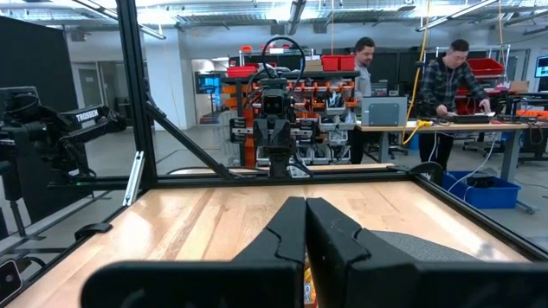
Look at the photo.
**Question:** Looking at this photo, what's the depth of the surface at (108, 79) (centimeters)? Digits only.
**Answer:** 470.5

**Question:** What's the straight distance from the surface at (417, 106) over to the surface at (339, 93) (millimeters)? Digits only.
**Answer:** 760

